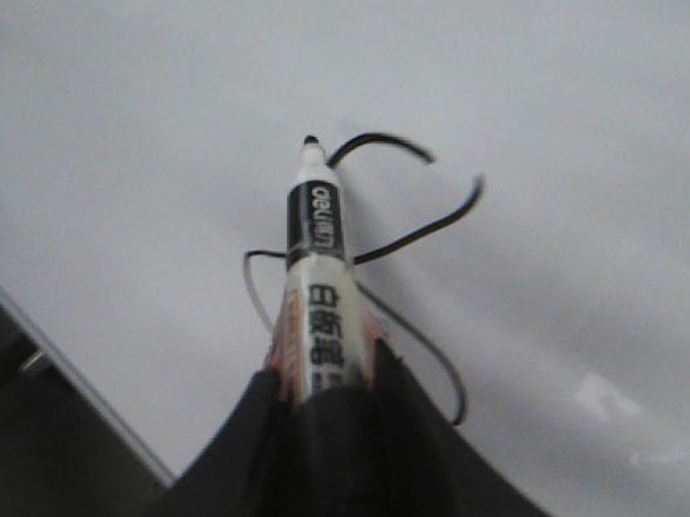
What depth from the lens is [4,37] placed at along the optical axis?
1.058 ft

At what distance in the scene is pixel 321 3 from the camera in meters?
0.192

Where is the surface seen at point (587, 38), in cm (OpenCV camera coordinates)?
(5.5, -5.0, 14.9)

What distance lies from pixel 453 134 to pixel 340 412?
0.107 metres

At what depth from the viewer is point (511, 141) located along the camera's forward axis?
0.170m

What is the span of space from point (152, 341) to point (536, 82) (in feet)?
0.761

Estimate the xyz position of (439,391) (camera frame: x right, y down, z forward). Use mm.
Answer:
(31, 44, 220)

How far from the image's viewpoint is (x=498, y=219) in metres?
0.182

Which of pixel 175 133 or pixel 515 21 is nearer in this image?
pixel 515 21

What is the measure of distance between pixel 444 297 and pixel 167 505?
0.141 metres

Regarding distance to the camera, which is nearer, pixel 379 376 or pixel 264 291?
pixel 379 376

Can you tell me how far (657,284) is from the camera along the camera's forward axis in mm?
160

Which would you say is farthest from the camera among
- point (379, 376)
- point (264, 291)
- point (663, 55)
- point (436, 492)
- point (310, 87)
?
point (264, 291)

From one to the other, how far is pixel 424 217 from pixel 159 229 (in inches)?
5.64

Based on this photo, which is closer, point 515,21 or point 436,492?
point 436,492

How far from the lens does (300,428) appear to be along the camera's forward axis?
91 millimetres

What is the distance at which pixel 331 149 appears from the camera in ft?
0.696

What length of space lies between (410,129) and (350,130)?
23 mm

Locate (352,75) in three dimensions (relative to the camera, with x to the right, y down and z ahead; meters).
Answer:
(0.002, -0.055, 0.195)

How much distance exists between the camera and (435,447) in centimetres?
8.3

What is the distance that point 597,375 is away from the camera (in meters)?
0.180

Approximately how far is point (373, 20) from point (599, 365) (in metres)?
0.113

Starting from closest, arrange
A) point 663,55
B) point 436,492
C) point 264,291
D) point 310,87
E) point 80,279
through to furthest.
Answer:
point 436,492 < point 663,55 < point 310,87 < point 264,291 < point 80,279
